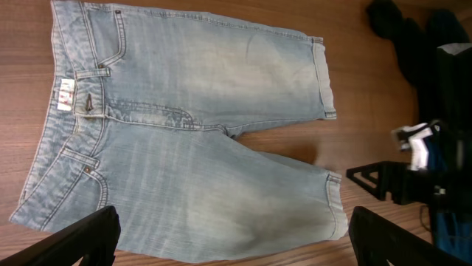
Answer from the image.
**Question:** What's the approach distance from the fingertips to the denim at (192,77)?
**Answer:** ~0.372 metres.

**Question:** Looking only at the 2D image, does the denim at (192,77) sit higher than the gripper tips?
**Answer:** Yes.

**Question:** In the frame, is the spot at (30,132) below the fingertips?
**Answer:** No.

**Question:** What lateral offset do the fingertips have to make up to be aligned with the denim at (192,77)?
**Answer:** Left: 0.082 metres.

